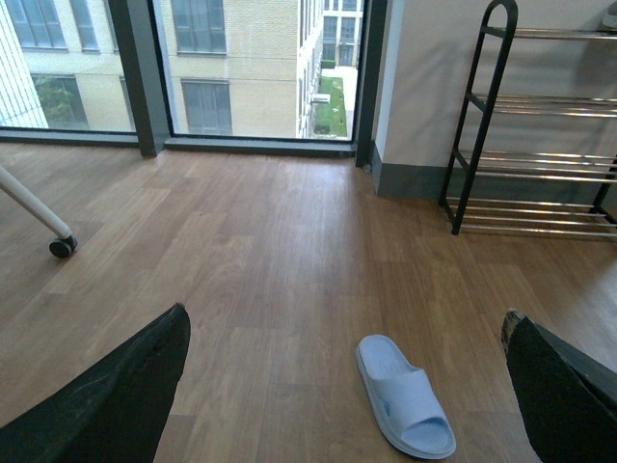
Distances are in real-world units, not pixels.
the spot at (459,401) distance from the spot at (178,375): 65.1 centimetres
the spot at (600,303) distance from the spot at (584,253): 21.3 centimetres
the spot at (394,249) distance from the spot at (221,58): 111.8 centimetres
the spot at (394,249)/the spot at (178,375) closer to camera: the spot at (178,375)
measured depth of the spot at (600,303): 82.6 centimetres
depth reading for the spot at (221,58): 157.4 centimetres
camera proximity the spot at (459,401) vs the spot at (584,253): the spot at (459,401)
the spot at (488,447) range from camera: 56.6 centimetres
